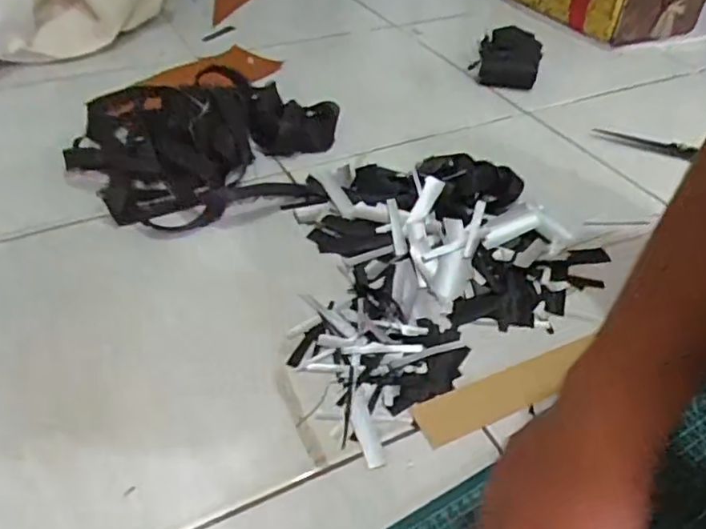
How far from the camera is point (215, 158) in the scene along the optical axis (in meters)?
0.734

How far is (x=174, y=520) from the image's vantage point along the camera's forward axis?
414 millimetres

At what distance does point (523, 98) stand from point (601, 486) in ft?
2.600

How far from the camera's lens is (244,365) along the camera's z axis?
51.8 cm

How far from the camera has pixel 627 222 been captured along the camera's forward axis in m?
0.696

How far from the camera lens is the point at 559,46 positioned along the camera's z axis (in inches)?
42.70

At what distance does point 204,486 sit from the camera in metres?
0.433

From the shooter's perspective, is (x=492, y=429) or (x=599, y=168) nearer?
(x=492, y=429)

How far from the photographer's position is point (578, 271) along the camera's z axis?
630mm

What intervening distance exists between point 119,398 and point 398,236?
0.331 m

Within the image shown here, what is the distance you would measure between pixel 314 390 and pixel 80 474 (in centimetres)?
19.0

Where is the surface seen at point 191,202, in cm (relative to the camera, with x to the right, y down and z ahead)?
(-19.3, -7.5, 69.5)

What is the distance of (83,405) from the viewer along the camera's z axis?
0.484 m

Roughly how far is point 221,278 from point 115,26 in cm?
68.4

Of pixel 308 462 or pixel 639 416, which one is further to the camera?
pixel 308 462

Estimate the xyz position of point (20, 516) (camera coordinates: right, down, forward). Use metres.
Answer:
(-0.236, 0.179, 0.413)

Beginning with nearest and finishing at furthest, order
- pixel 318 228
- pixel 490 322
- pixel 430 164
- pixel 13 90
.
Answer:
pixel 490 322 < pixel 318 228 < pixel 430 164 < pixel 13 90

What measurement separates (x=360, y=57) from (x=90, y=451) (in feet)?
2.989

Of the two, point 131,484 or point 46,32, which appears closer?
point 131,484

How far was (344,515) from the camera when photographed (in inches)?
16.42

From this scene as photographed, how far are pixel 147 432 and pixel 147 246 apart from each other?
23.1 centimetres

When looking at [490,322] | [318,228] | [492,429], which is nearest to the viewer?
[492,429]

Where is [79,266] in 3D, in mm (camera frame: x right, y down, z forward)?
(-281, 2, 596)
